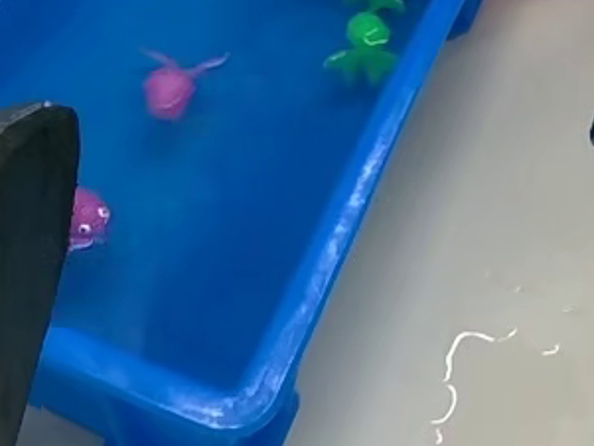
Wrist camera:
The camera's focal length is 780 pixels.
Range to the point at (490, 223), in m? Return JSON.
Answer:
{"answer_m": 0.296}
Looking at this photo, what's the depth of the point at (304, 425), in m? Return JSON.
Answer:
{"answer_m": 0.248}
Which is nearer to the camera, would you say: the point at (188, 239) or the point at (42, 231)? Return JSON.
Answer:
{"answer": "point at (42, 231)"}
